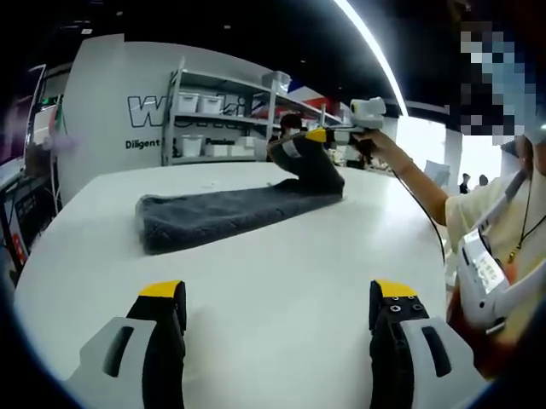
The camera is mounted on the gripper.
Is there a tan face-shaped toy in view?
nope
how far away is the surface at (202, 169) from the camera in this shot
Answer in m. Just the number.
0.9
The surface at (225, 83) — depth? Answer in m. Just the number.
2.1
Where in the image can you see a white table? If something is missing from the image, reply N/A.
(281, 290)
